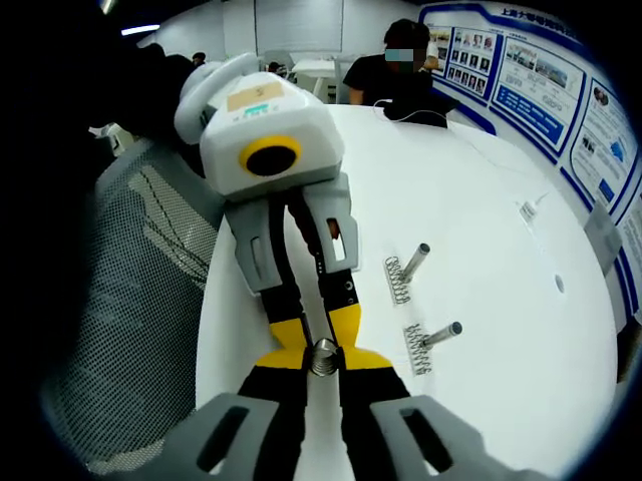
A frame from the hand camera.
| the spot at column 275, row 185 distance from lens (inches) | 4.7 |
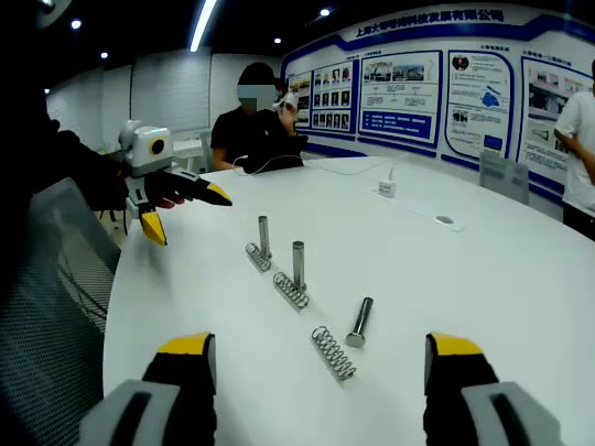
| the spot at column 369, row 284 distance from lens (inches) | 9.9 |
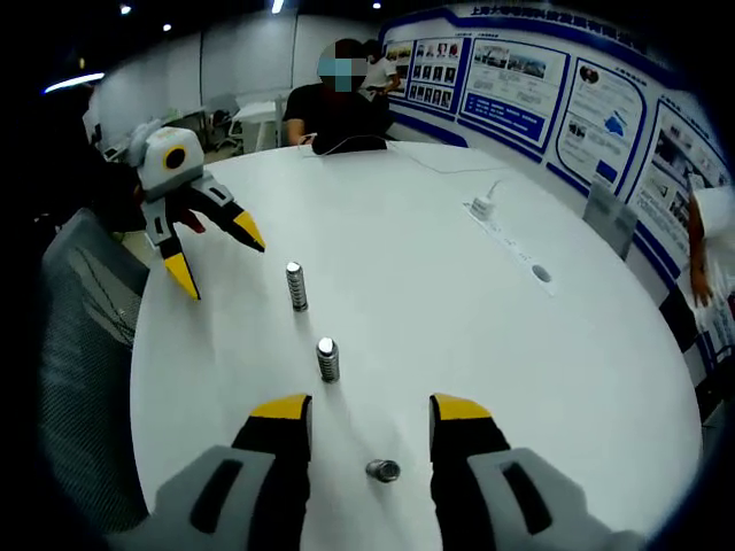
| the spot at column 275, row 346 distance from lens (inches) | 8.4 |
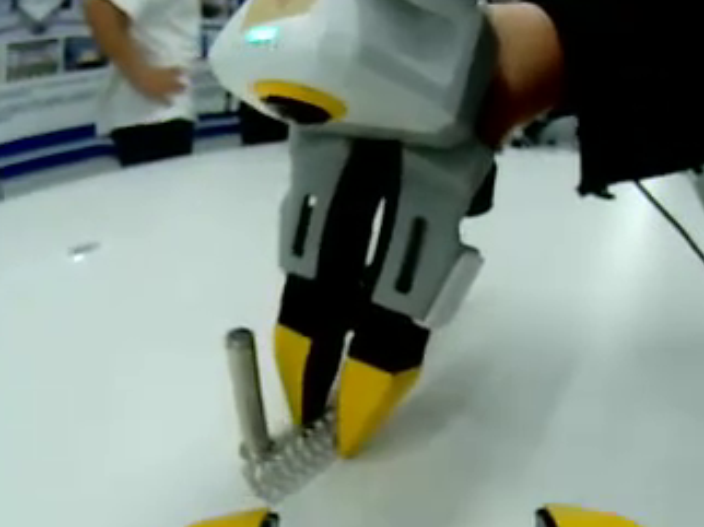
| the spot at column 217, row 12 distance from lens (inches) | 86.6 |
